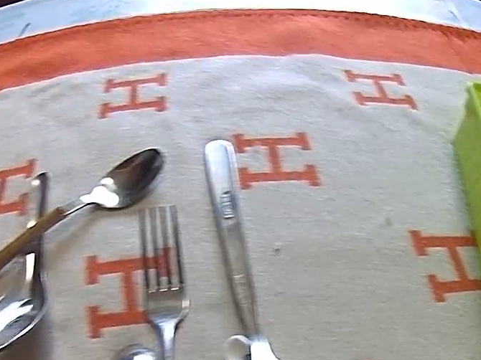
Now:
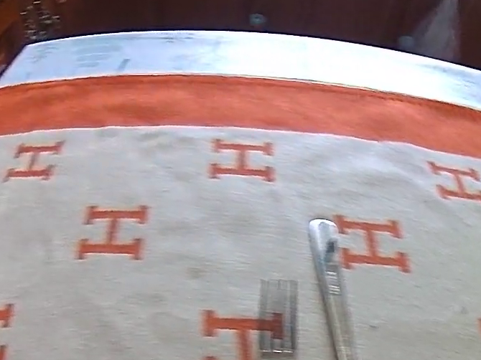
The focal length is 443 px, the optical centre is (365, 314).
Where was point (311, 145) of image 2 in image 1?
[210, 69]
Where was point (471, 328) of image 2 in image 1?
[398, 241]
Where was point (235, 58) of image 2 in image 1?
[136, 1]
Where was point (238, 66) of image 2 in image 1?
[139, 7]
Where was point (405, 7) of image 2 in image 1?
out of view
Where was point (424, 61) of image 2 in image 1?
out of view
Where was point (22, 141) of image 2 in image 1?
out of view
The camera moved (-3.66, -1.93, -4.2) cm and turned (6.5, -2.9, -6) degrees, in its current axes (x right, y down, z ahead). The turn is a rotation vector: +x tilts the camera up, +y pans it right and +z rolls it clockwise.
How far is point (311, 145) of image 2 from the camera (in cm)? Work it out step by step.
Match in image 1: (210, 69)
Lens distortion: too large to triangulate
Depth by eye ≈ 32.9 cm
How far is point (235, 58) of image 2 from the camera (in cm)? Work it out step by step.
Match in image 1: (136, 1)
Lens distortion: too large to triangulate
Depth by eye ≈ 37.3 cm
